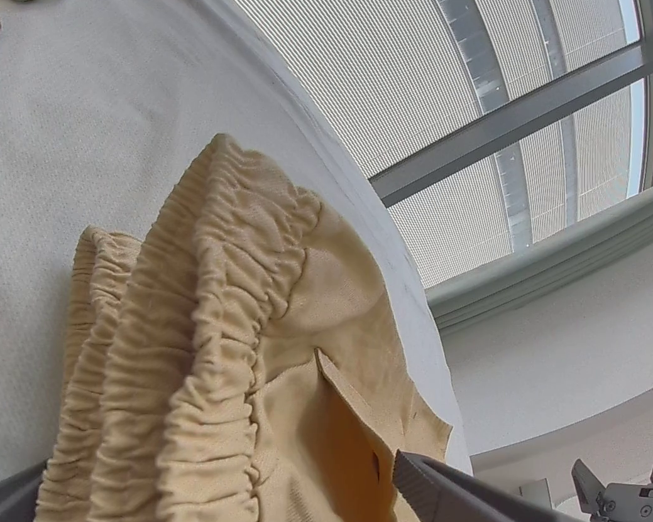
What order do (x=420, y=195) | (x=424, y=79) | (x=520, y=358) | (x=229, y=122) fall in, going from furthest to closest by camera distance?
1. (x=520, y=358)
2. (x=420, y=195)
3. (x=424, y=79)
4. (x=229, y=122)

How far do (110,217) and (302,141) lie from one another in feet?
1.209

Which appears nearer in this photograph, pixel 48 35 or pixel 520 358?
pixel 48 35

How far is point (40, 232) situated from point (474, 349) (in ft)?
7.218

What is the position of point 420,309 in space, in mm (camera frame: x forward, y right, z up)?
(896, 257, -128)

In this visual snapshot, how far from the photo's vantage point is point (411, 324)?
628mm

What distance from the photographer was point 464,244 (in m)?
1.747

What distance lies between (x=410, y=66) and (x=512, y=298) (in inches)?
55.02

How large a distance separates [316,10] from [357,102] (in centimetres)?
38.0

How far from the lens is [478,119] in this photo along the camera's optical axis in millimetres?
1404

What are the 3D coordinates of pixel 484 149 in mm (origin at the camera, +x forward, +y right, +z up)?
(1355, 680, 470)

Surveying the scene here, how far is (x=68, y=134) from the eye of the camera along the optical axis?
99 mm

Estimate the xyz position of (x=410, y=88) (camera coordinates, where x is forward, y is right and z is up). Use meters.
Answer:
(1.261, 0.357, 0.678)

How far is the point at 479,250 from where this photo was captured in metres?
1.791

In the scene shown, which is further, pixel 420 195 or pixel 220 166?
pixel 420 195

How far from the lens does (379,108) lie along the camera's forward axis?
1301 millimetres

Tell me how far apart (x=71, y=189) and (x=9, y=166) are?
0.95 inches

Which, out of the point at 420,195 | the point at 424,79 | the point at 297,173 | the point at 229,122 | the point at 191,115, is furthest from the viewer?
the point at 420,195

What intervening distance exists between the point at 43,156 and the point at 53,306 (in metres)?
0.058

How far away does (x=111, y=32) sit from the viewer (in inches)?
6.14

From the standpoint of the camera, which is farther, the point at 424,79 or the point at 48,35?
the point at 424,79

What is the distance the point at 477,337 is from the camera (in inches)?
78.20

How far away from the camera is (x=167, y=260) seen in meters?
0.060
